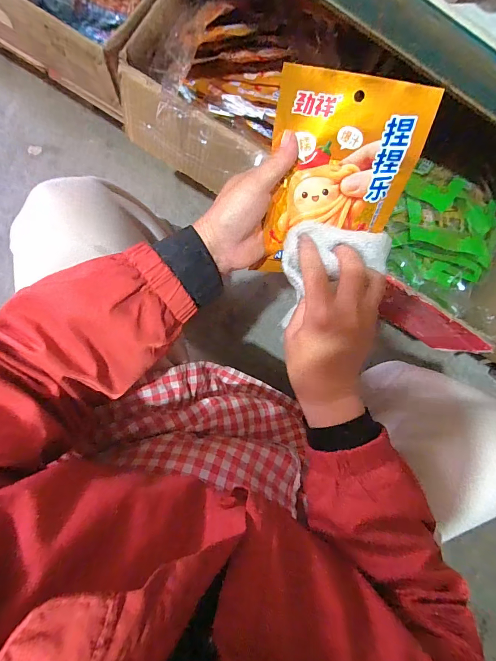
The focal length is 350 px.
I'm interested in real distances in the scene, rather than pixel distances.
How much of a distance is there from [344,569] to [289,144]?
12.83 inches

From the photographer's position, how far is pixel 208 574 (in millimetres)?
179

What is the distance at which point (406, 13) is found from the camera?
298 mm

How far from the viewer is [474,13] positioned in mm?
300

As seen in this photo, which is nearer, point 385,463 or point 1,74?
point 385,463

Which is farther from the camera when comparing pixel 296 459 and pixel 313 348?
pixel 296 459

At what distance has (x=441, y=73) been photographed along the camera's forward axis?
320 millimetres

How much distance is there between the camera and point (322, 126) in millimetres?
282

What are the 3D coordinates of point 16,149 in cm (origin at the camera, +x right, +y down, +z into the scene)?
(-46.4, -36.3, 71.2)

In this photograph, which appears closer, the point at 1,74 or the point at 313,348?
the point at 313,348

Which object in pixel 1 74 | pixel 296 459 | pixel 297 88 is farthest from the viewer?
pixel 1 74

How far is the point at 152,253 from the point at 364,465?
0.24 meters

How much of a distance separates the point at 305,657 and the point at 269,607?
0.03 metres

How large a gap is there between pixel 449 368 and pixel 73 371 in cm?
80.2

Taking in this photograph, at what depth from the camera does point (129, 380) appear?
0.30 m

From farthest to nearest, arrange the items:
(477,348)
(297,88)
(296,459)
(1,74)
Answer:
(1,74), (477,348), (296,459), (297,88)

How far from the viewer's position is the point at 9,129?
709 mm

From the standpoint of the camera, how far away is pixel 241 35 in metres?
0.46

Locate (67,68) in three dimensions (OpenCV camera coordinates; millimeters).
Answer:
(-261, -378, 513)

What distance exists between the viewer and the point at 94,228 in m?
0.31

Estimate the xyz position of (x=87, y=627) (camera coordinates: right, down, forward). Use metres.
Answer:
(-0.050, 0.093, 0.111)

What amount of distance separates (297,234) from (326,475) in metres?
0.21

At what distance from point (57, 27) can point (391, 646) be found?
0.68m
